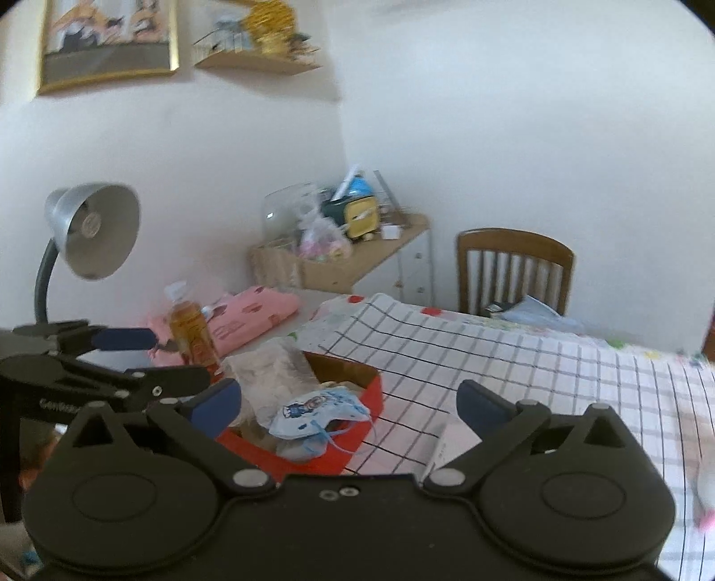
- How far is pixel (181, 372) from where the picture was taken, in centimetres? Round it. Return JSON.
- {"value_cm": 17}
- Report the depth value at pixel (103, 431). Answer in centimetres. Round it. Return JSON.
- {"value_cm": 7}
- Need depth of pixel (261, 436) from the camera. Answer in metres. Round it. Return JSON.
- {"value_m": 0.37}
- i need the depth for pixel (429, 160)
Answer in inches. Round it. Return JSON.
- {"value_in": 45}
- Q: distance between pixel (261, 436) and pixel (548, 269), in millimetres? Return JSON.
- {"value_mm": 1023}
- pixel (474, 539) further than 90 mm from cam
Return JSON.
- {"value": false}
